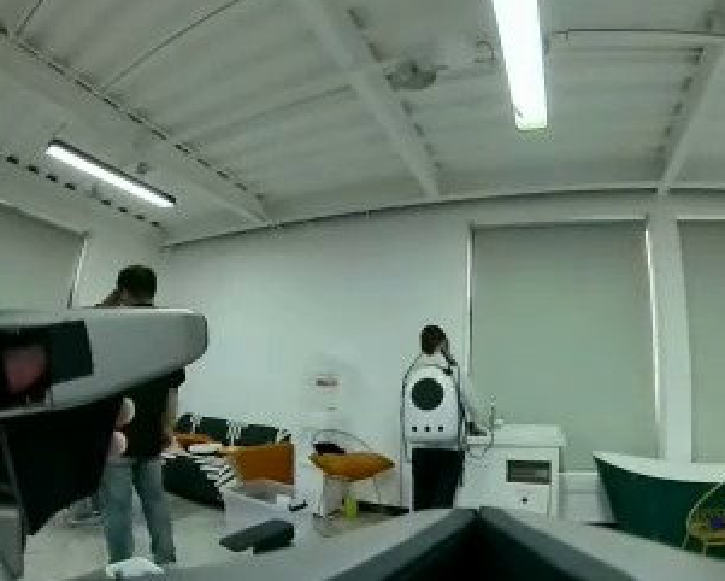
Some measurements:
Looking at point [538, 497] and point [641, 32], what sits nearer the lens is point [641, 32].
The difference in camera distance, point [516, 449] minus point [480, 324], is -0.91 meters.
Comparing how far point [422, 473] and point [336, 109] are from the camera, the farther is point [336, 109].
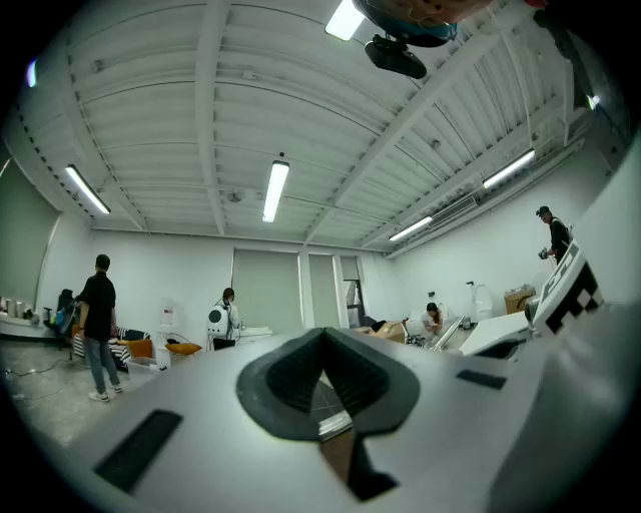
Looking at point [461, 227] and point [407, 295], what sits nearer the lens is point [461, 227].
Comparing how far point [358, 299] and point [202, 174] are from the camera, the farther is point [358, 299].
